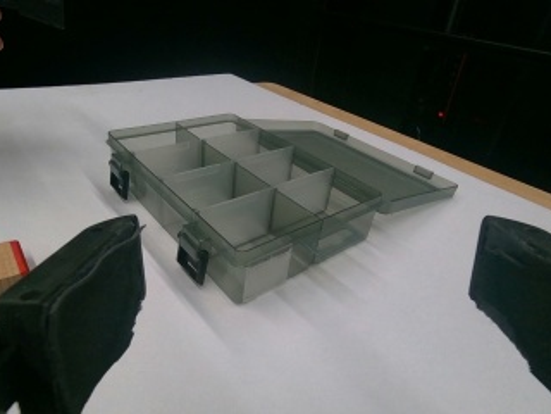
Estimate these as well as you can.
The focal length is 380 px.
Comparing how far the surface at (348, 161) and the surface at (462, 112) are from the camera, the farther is the surface at (462, 112).
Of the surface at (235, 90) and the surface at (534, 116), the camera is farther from the surface at (534, 116).
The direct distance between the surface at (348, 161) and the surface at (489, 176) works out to 19.0 cm.
